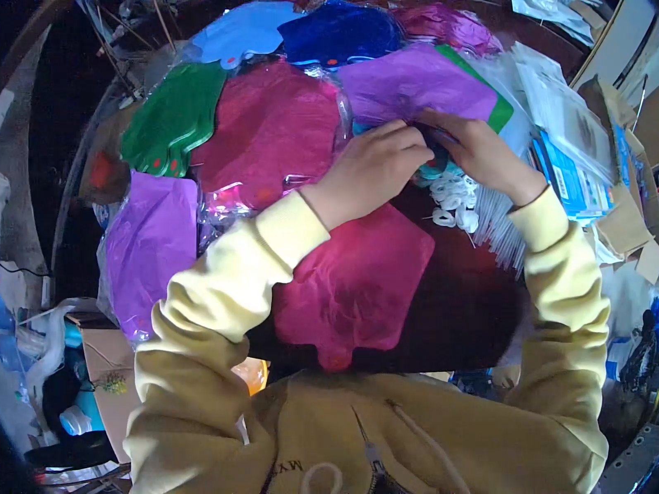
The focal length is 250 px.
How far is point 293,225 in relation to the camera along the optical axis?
22.1 cm

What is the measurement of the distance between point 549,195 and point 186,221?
43.8 centimetres

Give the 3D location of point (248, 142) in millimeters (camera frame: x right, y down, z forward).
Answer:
(-111, -140, 308)

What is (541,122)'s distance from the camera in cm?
24.0

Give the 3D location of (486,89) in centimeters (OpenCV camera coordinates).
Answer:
(23.8, -24.5, 27.8)

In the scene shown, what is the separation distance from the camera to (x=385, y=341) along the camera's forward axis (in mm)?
313

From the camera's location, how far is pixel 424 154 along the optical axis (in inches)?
9.41

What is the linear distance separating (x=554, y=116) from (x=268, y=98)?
0.456 metres

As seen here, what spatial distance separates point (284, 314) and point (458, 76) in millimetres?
437

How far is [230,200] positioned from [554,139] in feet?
1.547

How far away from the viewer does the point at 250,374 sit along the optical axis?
0.730 m

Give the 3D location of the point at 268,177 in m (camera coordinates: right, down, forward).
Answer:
(-0.073, -0.082, 0.287)

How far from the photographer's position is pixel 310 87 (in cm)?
33.8

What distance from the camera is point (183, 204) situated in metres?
0.312

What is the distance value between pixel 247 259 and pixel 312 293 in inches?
5.31

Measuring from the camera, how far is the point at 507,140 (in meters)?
0.281

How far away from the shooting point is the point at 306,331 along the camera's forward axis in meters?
0.322
